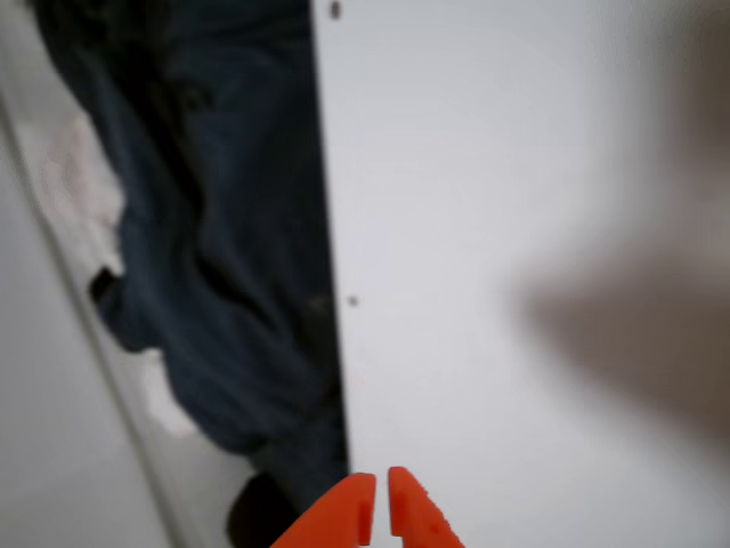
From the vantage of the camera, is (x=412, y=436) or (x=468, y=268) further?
(x=412, y=436)

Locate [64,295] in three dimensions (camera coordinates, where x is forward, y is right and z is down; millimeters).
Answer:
(1128, -849, 41)

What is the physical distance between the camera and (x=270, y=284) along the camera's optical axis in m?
0.425

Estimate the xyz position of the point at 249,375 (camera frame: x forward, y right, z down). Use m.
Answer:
(0.523, -0.149, 0.125)

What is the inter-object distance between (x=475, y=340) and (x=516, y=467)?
6.0 cm

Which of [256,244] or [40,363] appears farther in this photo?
[40,363]

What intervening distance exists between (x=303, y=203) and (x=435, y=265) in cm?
21.8

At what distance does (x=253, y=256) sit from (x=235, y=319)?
10.6 centimetres

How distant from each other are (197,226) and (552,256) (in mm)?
427

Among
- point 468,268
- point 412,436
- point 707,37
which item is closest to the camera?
point 707,37

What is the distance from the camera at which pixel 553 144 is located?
0.125 metres

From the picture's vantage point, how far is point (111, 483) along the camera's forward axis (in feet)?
3.853

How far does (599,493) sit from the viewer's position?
0.483 feet

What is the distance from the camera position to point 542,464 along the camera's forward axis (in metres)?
0.164

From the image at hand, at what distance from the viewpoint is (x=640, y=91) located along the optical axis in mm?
104

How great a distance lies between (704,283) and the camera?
105 mm

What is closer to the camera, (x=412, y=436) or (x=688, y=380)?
(x=688, y=380)

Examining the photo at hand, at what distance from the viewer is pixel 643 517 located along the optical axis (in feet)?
0.444

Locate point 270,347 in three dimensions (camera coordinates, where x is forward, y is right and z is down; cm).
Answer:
(47.5, -11.0, 8.1)

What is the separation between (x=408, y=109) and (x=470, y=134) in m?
0.034

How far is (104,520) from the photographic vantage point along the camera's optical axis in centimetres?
114.0

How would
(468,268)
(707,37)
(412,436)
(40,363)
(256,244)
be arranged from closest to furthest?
(707,37) → (468,268) → (412,436) → (256,244) → (40,363)

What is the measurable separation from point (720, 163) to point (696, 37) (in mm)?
31
